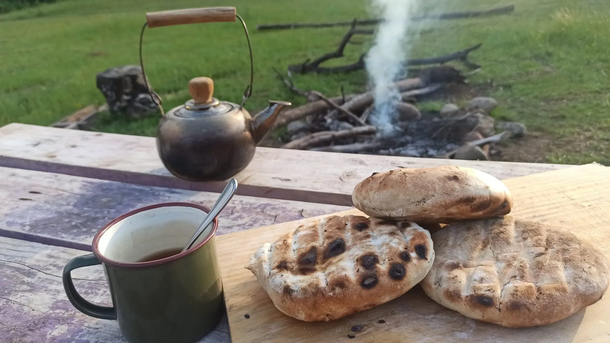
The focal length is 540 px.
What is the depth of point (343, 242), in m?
0.48
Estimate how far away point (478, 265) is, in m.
0.47
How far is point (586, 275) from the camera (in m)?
0.45
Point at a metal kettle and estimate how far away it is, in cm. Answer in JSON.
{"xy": [208, 117], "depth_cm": 66.0}
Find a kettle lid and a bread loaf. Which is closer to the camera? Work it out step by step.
Kettle lid: at (202, 100), depth ~ 67.8 cm
Bread loaf: at (341, 265), depth ~ 45.5 cm
Comparison: 45.5 < 67.8
Answer: bread loaf
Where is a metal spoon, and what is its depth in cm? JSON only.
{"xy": [214, 211], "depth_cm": 46.3}
